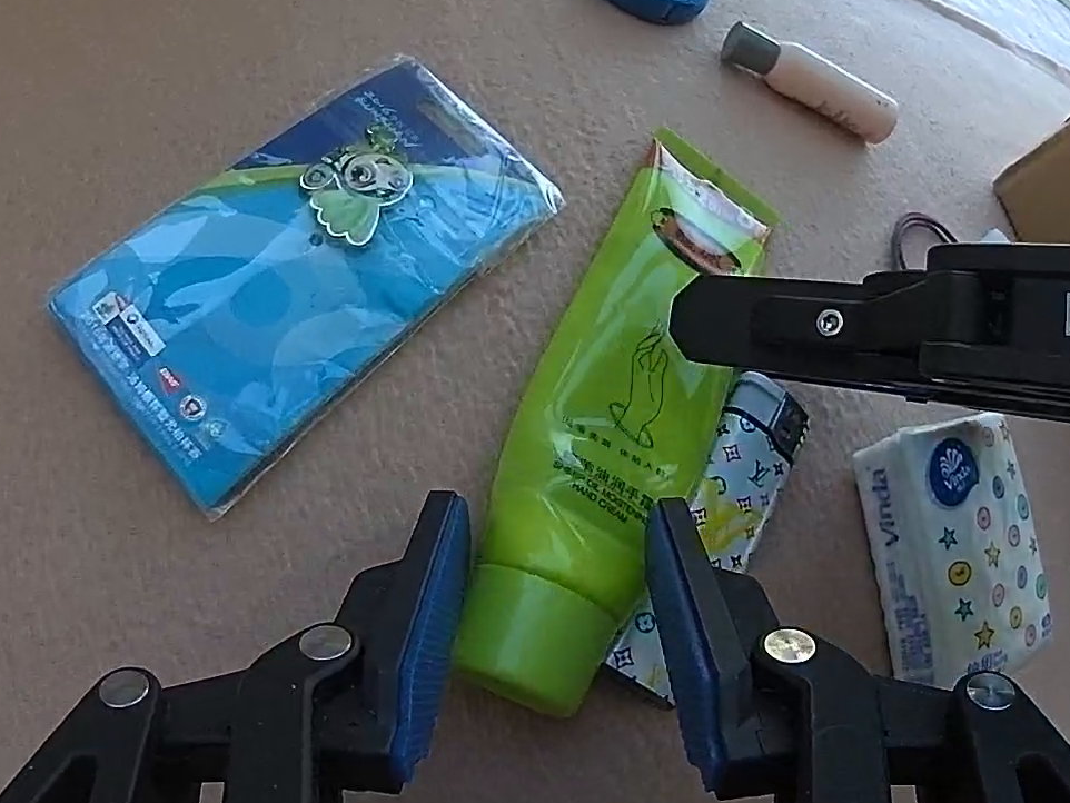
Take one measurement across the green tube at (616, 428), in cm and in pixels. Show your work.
Actual size: about 4.1 cm
Opposite edges: (527, 385), (701, 470)
Size in pixels = sqrt((701 - 527)^2 + (470 - 385)^2) = 194 px
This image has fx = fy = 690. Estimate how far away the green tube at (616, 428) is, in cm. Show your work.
Depth = focal length * actual size / size in pixels = 690 * 4.1 / 194 = 14.6 cm
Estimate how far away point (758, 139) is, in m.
0.219
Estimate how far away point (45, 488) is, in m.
0.104
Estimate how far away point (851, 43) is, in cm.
28.0
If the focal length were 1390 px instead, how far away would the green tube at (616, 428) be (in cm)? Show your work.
Depth = focal length * actual size / size in pixels = 1390 * 4.1 / 194 = 29.4 cm
